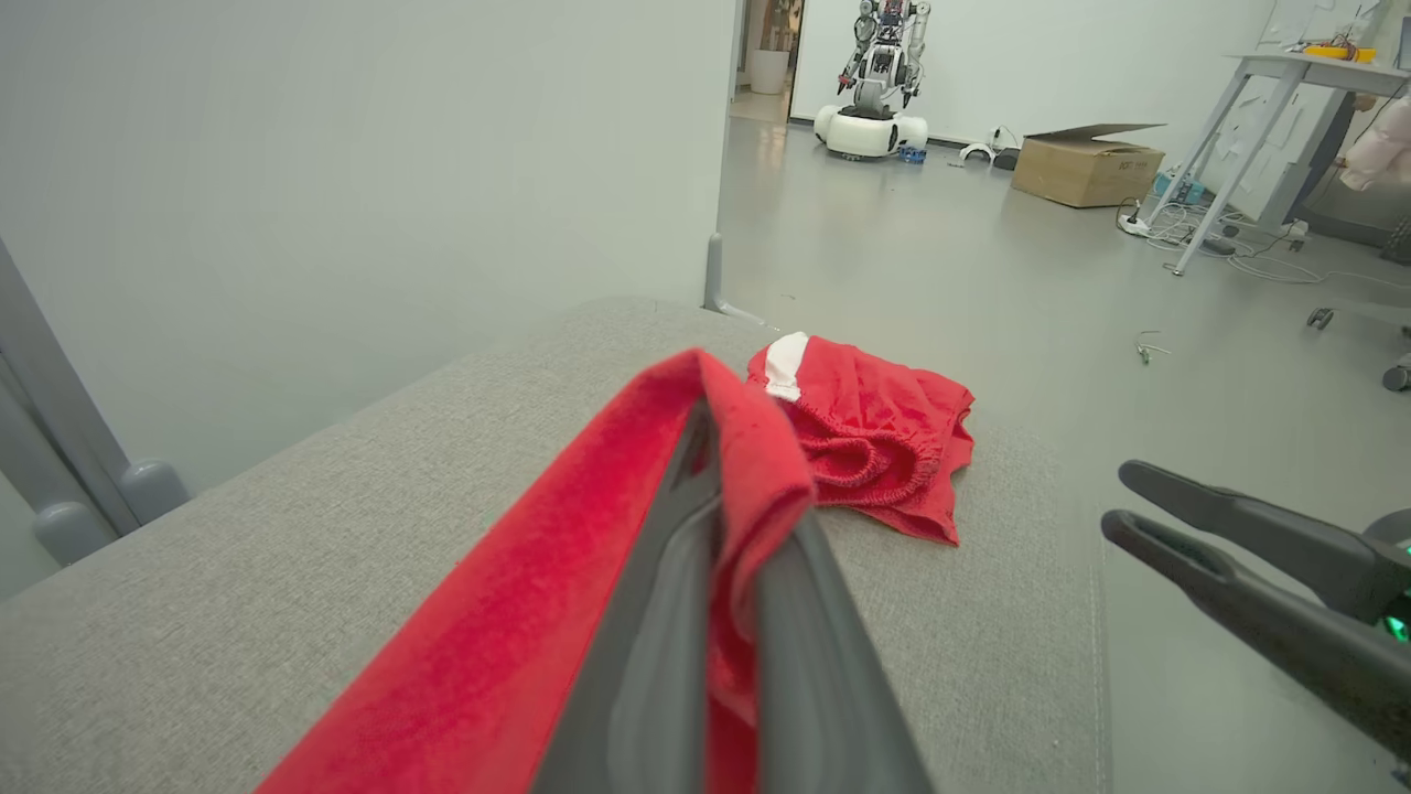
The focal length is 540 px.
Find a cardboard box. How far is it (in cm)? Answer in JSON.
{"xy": [1086, 164], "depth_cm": 378.0}
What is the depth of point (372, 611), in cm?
24.4
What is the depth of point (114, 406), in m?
0.454
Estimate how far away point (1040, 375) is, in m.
1.637
